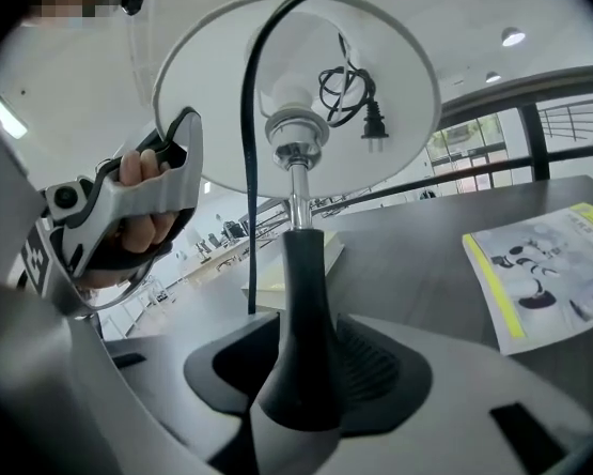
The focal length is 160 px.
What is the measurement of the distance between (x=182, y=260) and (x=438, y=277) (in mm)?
6062

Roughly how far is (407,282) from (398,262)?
2.20 inches

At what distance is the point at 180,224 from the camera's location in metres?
0.119

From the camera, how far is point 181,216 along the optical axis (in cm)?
11.5

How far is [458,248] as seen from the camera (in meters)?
0.180

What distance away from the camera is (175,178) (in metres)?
0.082

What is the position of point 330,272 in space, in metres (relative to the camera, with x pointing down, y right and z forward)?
(0.072, 0.070, 0.323)

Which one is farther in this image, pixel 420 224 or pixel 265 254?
pixel 265 254

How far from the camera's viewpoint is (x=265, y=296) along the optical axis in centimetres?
29.2

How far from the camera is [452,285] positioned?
143 mm

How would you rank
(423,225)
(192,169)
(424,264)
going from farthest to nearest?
(423,225)
(424,264)
(192,169)

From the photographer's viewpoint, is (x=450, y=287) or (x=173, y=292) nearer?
(x=450, y=287)

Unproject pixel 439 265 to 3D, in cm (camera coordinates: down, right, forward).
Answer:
(4.3, 20.5, 18.1)

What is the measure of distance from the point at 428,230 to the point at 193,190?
0.379m

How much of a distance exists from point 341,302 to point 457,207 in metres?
0.354

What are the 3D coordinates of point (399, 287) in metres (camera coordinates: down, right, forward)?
(0.071, 0.142, 0.196)

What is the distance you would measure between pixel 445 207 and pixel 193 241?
73.45 inches

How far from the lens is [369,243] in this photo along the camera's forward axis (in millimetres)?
355

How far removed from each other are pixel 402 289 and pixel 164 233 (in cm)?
26.3

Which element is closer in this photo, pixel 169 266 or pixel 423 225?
pixel 423 225

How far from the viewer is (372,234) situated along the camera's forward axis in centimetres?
38.7

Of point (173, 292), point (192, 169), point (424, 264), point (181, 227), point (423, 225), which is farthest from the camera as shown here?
point (173, 292)

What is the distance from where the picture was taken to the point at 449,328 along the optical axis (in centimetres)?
10.7
